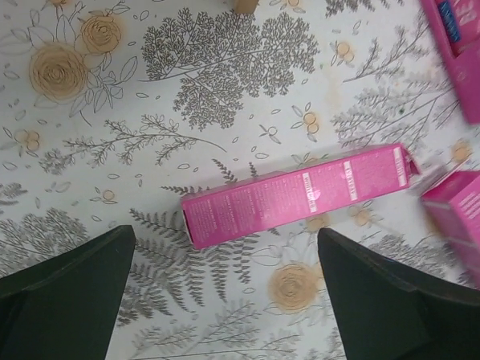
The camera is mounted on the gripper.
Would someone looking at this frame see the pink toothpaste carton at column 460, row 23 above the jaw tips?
Yes.
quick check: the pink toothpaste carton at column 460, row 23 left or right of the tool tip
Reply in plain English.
Measured against the claw, the pink toothpaste carton at column 460, row 23 lies right.
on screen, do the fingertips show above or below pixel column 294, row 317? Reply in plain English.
In the shot, the fingertips are above pixel column 294, row 317.
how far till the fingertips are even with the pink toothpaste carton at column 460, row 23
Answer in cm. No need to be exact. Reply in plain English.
Projected onto the approach axis, the distance from the fingertips to the pink toothpaste carton at column 460, row 23 comes to 17 cm.
